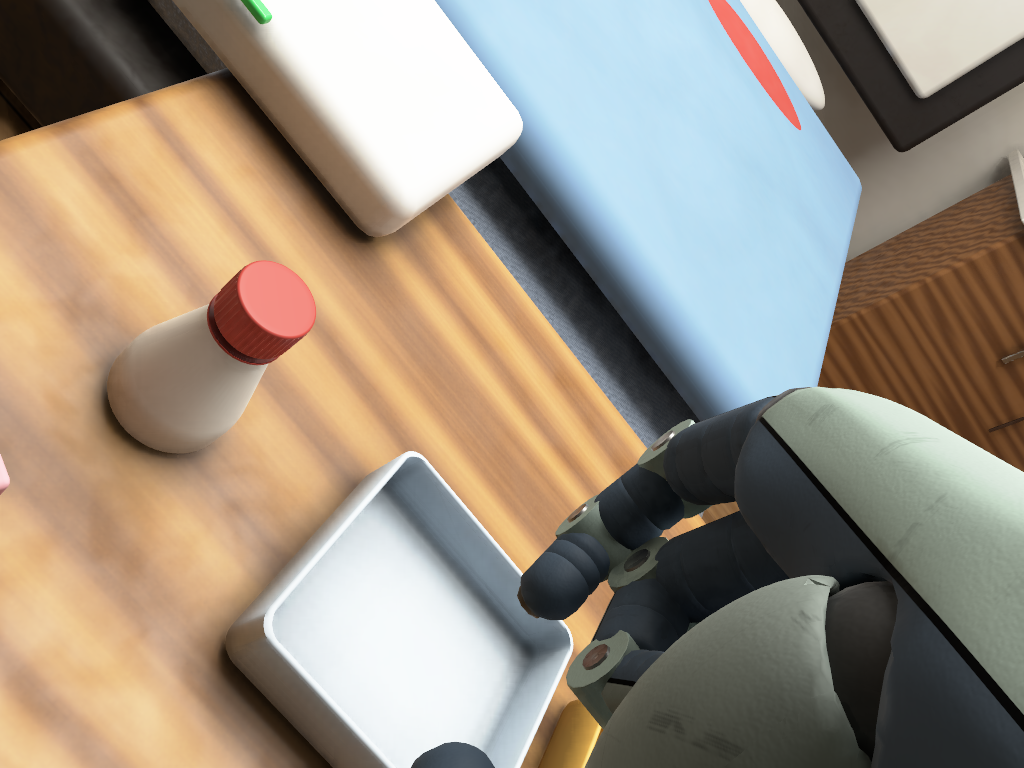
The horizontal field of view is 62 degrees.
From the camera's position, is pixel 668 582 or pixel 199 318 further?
pixel 199 318

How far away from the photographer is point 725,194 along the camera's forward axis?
4.491 ft

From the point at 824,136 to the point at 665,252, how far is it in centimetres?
109.7

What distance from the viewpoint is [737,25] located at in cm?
179.6

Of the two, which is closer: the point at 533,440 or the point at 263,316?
the point at 263,316

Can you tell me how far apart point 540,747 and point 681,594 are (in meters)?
0.318

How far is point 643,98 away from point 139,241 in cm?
105.0

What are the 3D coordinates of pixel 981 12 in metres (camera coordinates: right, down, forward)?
(1.310, -1.036, 2.370)

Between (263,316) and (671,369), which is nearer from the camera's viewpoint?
(263,316)

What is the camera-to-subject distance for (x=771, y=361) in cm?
121.7

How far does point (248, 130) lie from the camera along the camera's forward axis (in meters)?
0.460

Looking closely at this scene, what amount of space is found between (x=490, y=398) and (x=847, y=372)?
8.493 ft

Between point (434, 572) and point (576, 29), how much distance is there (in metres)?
1.014

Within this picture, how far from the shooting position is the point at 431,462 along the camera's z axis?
45.2cm

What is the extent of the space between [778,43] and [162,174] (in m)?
2.218

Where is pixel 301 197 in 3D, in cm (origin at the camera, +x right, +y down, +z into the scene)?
(-11.6, -10.3, 46.7)

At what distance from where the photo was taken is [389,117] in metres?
0.477

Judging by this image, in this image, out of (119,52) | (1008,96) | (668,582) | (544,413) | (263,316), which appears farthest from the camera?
(1008,96)

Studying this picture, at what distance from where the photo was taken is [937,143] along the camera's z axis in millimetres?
2959

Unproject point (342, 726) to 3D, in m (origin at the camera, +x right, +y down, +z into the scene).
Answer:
(-0.064, 0.129, 0.319)

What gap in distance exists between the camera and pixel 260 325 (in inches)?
11.56

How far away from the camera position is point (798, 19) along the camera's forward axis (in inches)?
115.62

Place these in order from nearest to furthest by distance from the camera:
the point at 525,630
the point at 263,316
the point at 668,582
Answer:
1. the point at 668,582
2. the point at 263,316
3. the point at 525,630
